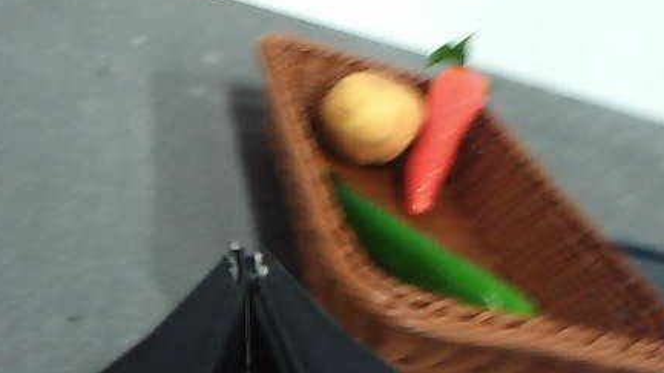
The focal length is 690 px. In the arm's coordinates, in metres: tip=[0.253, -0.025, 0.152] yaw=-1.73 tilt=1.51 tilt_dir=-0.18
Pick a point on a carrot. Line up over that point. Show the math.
Carrot: pixel (443, 137)
Going straight down, the gripper lands: below the image
Gap right in the image ≈ 0.172 m
Gap up in the image ≈ 0.333 m
Image right, in the arm's axes = (cos(yaw), sin(yaw)) = (cos(-1.73), sin(-1.73)) = (-0.159, -0.987)
Image up, in the arm's axes = (-sin(yaw), cos(yaw)) = (0.987, -0.159)
Move = gap right · image right + gap up · image up = 0.172 · (-0.159, -0.987) + 0.333 · (0.987, -0.159) = (0.301, -0.223) m
New position = tip + move = (0.253, -0.025) + (0.301, -0.223) = (0.554, -0.248) m
Length of the move = √(0.301² + (-0.223)²) = 0.375 m
Lined up to begin with (within 0.02 m)? 0.375 ≥ 0.02, so no
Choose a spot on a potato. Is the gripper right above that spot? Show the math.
Potato: pixel (370, 114)
Going straight down, the gripper lands: below the image
Gap right in the image ≈ 0.110 m
Gap up in the image ≈ 0.311 m
Image right, in the arm's axes = (cos(yaw), sin(yaw)) = (cos(-1.73), sin(-1.73)) = (-0.159, -0.987)
Image up, in the arm's axes = (-sin(yaw), cos(yaw)) = (0.987, -0.159)
Move = gap right · image right + gap up · image up = 0.110 · (-0.159, -0.987) + 0.311 · (0.987, -0.159) = (0.289, -0.158) m
New position = tip + move = (0.253, -0.025) + (0.289, -0.158) = (0.542, -0.183) m
Length of the move = √(0.289² + (-0.158)²) = 0.329 m
Lined up (within 0.02 m)? 0.329 ≥ 0.02, so no
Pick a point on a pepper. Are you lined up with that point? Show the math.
Pepper: pixel (420, 255)
Going straight down, the gripper lands: below the image
Gap right in the image ≈ 0.132 m
Gap up in the image ≈ 0.199 m
Image right, in the arm's axes = (cos(yaw), sin(yaw)) = (cos(-1.73), sin(-1.73)) = (-0.159, -0.987)
Image up, in the arm's axes = (-sin(yaw), cos(yaw)) = (0.987, -0.159)
Move = gap right · image right + gap up · image up = 0.132 · (-0.159, -0.987) + 0.199 · (0.987, -0.159) = (0.175, -0.162) m
New position = tip + move = (0.253, -0.025) + (0.175, -0.162) = (0.428, -0.187) m
Length of the move = √(0.175² + (-0.162)²) = 0.238 m
Lined up (within 0.02 m)? 0.238 ≥ 0.02, so no
